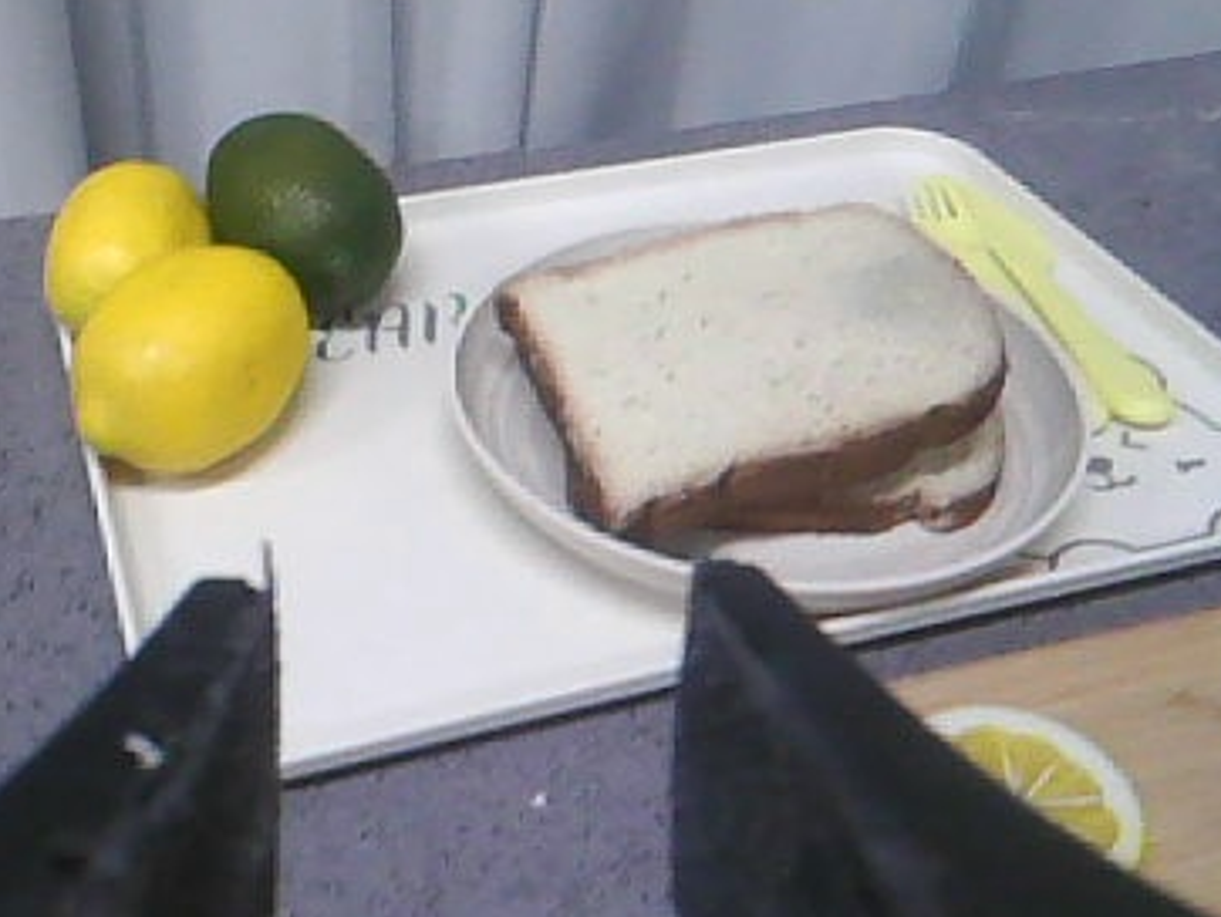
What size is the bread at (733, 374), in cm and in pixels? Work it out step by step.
Actual size ~ 13.4 cm
Edge pixels: (534, 384), (1002, 361)
Size in pixels = sqrt((1002 - 534)**2 + (384 - 361)**2) = 469 px
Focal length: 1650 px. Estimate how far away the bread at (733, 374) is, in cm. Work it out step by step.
Distance = focal length * actual size / size in pixels = 1650 * 13.4 / 469 = 47.1 cm
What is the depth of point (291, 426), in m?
0.534
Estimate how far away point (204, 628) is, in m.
0.105
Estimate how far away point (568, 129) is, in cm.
73.4
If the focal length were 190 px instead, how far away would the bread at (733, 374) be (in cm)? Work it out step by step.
Distance = focal length * actual size / size in pixels = 190 * 13.4 / 469 = 5.4 cm
